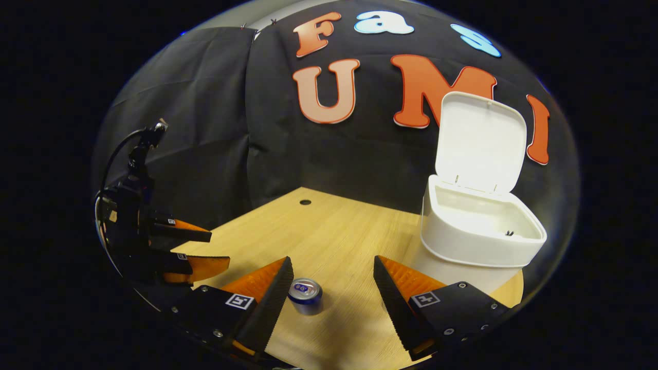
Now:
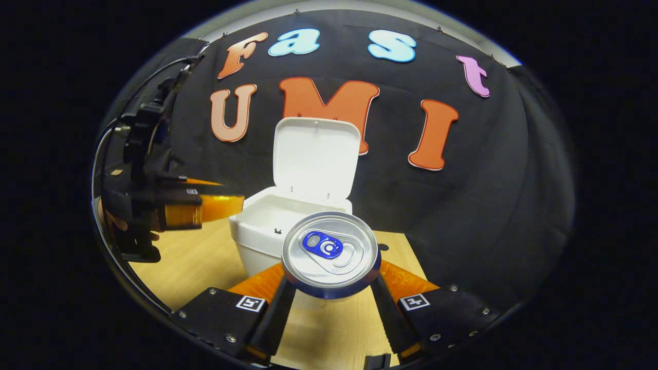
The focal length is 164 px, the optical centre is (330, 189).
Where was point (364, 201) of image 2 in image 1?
hidden
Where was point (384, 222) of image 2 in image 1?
hidden
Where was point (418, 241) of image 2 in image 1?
hidden
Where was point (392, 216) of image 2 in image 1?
hidden
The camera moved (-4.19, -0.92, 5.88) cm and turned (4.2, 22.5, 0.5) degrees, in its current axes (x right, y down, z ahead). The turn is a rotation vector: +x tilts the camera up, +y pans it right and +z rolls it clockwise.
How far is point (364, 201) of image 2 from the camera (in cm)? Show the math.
In image 1: hidden, so can't triangulate
Estimated depth ≈ 65.5 cm
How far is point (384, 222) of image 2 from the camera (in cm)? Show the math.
In image 1: hidden, so can't triangulate
Estimated depth ≈ 69.3 cm
